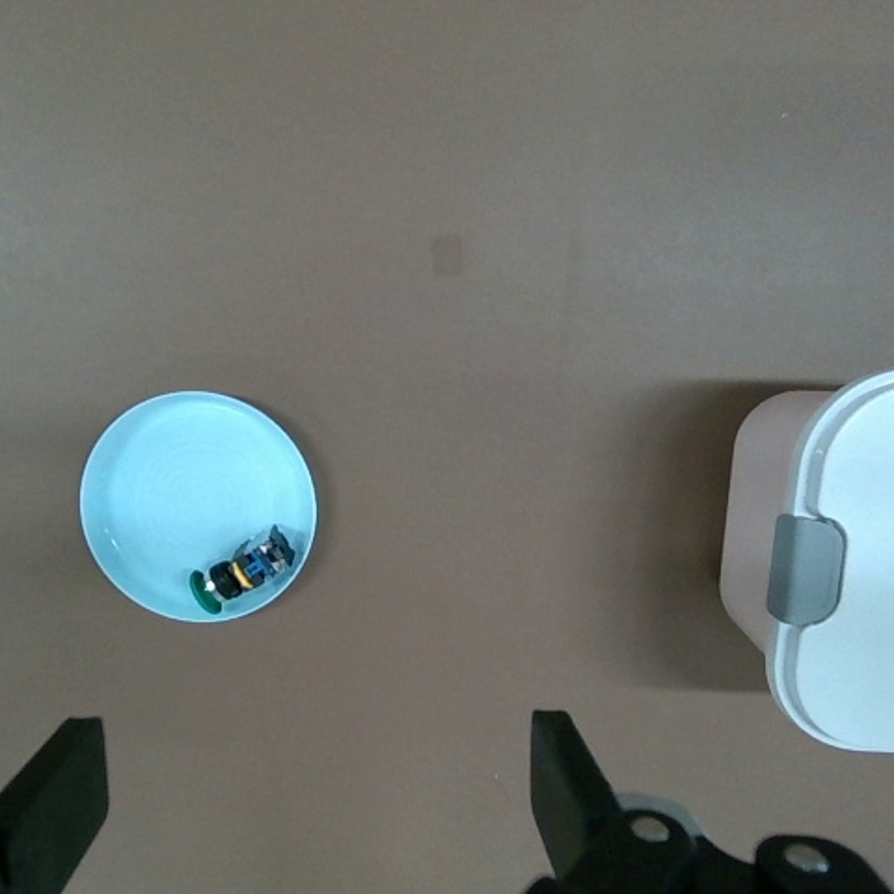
How far does the arm still need to advance before the fingertips are even with the light blue plate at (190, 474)? Reply in plain English.
The light blue plate is 412 mm ahead.

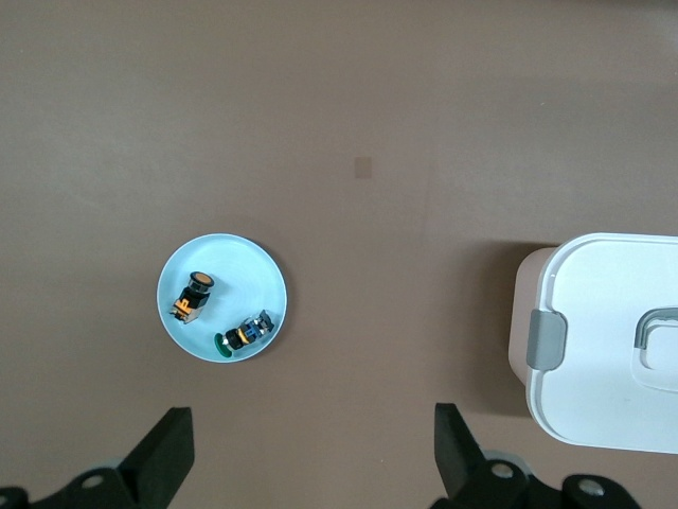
How far does the arm still need to advance before the fingertips are even with the light blue plate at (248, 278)? Reply in plain English.
The light blue plate is 431 mm ahead.

